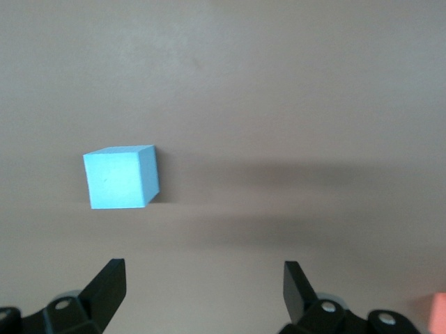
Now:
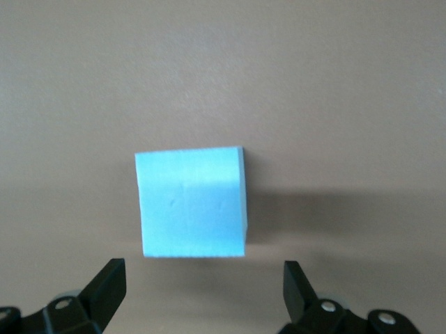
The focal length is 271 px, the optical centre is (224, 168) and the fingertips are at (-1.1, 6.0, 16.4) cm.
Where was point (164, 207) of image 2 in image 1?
[101, 182]
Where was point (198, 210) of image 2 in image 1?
[119, 184]
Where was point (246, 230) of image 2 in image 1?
[155, 194]
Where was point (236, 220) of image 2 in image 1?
[138, 189]
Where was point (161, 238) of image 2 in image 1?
[100, 199]
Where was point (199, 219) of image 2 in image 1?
[120, 188]
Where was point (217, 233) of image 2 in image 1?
[129, 196]
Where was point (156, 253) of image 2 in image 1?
[98, 207]
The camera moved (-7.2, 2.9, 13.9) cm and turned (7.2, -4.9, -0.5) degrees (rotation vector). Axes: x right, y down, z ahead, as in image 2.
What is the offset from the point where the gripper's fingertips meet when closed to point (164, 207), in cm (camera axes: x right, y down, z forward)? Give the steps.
In image 1: (101, 182)
Lens distortion: small
Without the rotation = (101, 182) rotated by (-7.2, 4.9, 0.5) degrees = (126, 215)
Parallax in x = 126 - 164 = -38 px
Pixels from centre = 126 - 224 = -98 px
Depth = (focal length * move right - pixels from centre * move ahead) / parallax = (271 * (-7.2) - (-98) * 13.9) / (-38) = (-1951.2 - (-1362.2)) / (-38) = -589 / (-38) = 15.5 cm
Right of the camera = (x - centre x) * depth / focal length = (164 - 224) * 15.5 / 271 = -3.4 cm
Down from the camera = (y - centre y) * depth / focal length = (207 - 168) * 15.5 / 271 = 2.2 cm
From the fingertips = (right, down, depth) - fingertips = (-3.4, 2.2, 15.5) - (-1.1, 6.0, 16.4) = (-2.3, -3.8, -0.9) cm
Between the fingers? no
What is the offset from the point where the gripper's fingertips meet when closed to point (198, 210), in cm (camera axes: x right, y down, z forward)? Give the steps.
In image 1: (119, 184)
Lens distortion: small
Without the rotation = (119, 184) rotated by (-7.2, 4.9, 0.5) degrees = (143, 217)
Parallax in x = 143 - 198 = -55 px
Pixels from centre = 143 - 224 = -81 px
Depth = (focal length * move right - pixels from centre * move ahead) / parallax = (271 * (-7.2) - (-81) * 13.9) / (-55) = (-1951.2 - (-1125.9)) / (-55) = -825.3 / (-55) = 15.0 cm
Right of the camera = (x - centre x) * depth / focal length = (198 - 224) * 15.0 / 271 = -1.4 cm
Down from the camera = (y - centre y) * depth / focal length = (210 - 168) * 15.0 / 271 = 2.3 cm
From the fingertips = (right, down, depth) - fingertips = (-1.4, 2.3, 15.0) - (-1.1, 6.0, 16.4) = (-0.3, -3.7, -1.4) cm
Between the fingers? no
